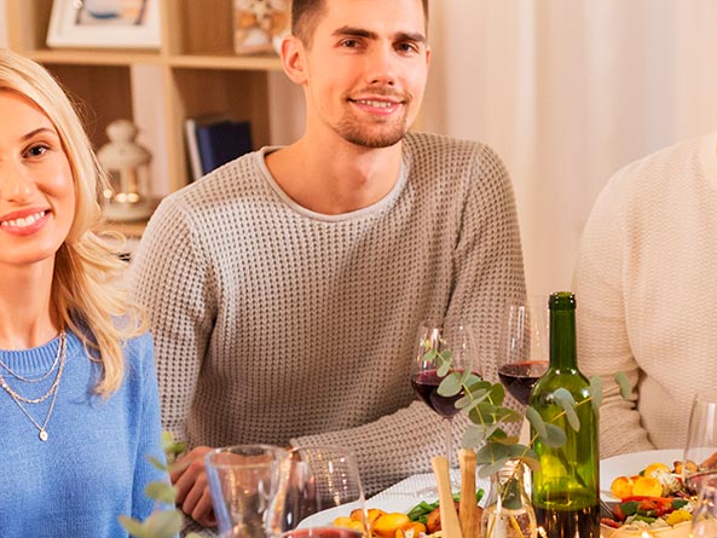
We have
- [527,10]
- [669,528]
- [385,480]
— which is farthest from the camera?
[527,10]

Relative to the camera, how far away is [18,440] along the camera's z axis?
77.8 inches

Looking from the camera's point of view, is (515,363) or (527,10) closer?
(515,363)

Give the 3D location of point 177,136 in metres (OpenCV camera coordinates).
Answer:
(-0.39, -0.29, 3.68)

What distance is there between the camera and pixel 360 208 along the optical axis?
2.68m

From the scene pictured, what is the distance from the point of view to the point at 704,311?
8.56 ft

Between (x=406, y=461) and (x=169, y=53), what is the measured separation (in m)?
1.46

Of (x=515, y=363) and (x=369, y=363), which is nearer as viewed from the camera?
(x=515, y=363)

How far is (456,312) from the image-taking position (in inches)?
107

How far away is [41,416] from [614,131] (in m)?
1.79

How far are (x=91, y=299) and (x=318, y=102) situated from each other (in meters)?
0.67

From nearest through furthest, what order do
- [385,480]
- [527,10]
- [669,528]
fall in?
[669,528], [385,480], [527,10]

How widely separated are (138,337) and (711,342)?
947 millimetres

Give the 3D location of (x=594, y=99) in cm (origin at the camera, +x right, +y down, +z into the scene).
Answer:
(49, -36, 347)

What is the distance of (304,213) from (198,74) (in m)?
1.16

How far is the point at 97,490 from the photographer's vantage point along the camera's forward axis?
6.71ft

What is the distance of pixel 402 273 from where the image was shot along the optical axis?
2.71 metres

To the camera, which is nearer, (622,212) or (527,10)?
(622,212)

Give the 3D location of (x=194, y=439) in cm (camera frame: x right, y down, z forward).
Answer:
(-26, 27, 269)

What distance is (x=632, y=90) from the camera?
136 inches

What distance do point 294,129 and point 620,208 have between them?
1326 millimetres

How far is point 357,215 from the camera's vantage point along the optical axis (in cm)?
265

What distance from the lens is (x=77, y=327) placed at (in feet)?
6.89
